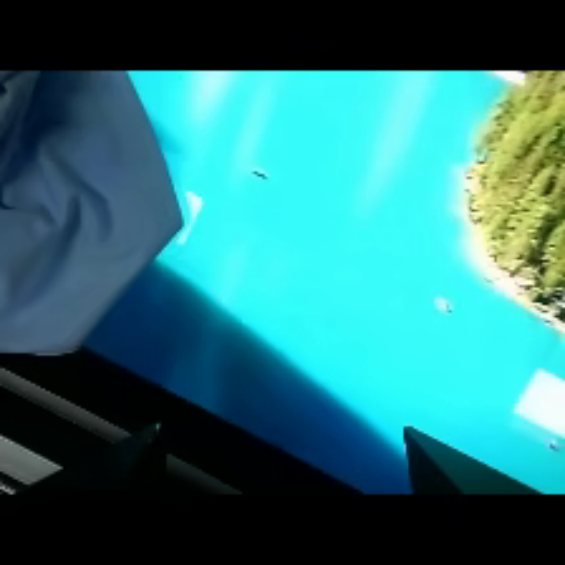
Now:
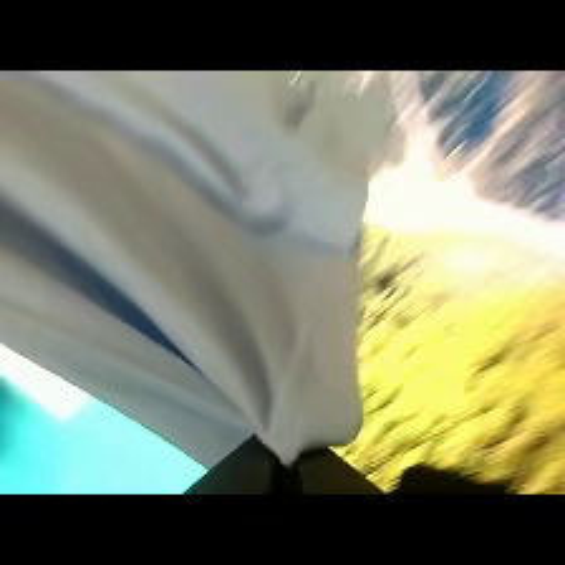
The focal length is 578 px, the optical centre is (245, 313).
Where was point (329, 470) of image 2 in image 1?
on the gripper
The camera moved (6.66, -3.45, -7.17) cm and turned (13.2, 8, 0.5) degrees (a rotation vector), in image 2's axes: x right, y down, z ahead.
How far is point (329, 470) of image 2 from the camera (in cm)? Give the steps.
In image 1: it moves with the camera, so can't triangulate
Depth by eye ≈ 15.1 cm
